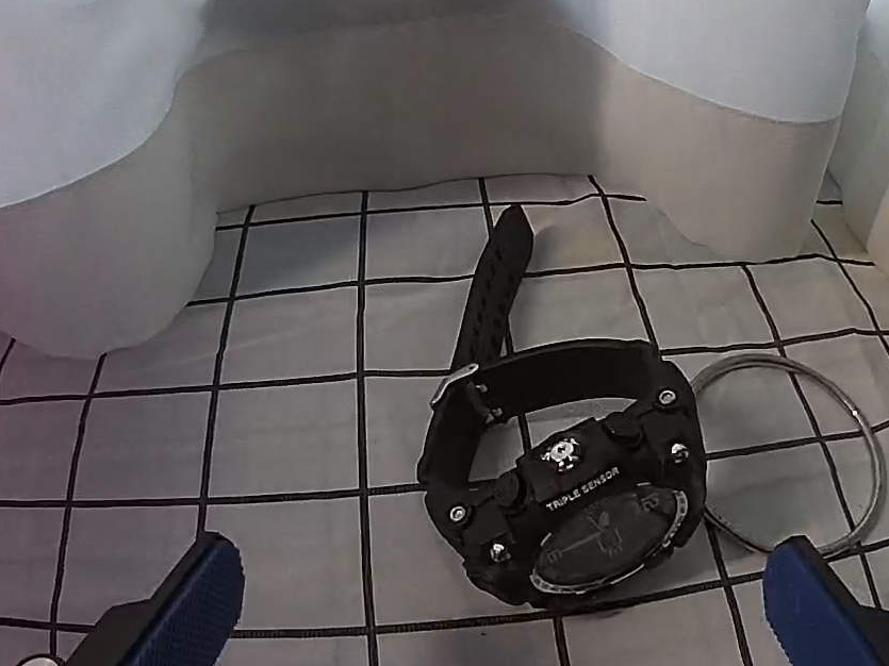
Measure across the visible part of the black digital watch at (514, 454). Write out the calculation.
Actual size ≈ 6.4 cm
Opposite edges: (439, 529), (632, 340)
Size in pixels = √((632 - 439)² + (529 - 340)²) = 270 px
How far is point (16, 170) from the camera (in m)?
0.142
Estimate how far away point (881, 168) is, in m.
0.226
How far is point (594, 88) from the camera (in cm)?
22.5
